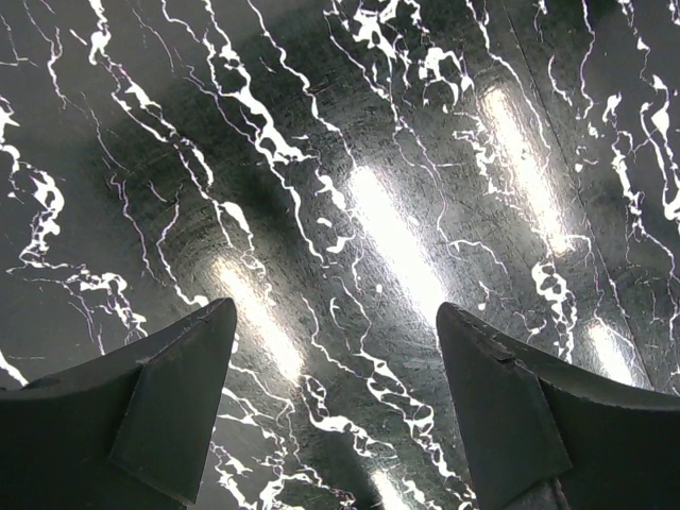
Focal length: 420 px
How far does the spot at column 228, row 151 lie from the point of view of this shot? About 29.0 cm
Please tell me the depth of the spot at column 344, row 441 as seen from the camera. About 35.3 cm
depth from camera for the spot at column 340, row 223 About 31.3 cm
